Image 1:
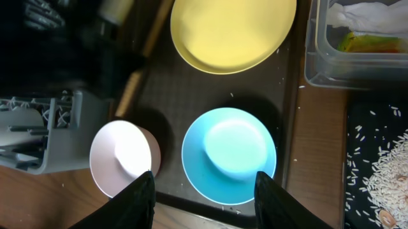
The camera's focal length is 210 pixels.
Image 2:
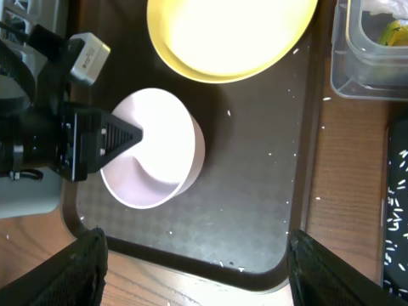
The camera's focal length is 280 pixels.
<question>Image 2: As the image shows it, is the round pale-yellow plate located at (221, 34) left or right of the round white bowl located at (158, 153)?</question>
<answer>right</answer>
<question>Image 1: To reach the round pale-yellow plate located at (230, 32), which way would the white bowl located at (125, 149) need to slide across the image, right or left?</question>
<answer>right</answer>
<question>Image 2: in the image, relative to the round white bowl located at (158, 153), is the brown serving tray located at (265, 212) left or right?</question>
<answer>right</answer>
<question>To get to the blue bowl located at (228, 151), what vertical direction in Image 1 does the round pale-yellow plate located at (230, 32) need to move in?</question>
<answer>down</answer>
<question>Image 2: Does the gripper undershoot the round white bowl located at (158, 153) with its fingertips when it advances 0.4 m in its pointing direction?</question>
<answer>no</answer>
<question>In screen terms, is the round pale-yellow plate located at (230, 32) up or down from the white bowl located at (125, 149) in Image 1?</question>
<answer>up</answer>
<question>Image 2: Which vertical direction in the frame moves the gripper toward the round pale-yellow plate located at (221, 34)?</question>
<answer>up</answer>
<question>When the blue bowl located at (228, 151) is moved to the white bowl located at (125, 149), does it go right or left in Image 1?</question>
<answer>left</answer>
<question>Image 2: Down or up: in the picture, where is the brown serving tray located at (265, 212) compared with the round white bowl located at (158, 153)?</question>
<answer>down</answer>
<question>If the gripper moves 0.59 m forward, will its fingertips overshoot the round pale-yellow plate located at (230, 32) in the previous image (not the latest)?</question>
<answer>yes</answer>
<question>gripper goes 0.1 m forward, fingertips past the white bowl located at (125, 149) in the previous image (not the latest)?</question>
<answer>no</answer>
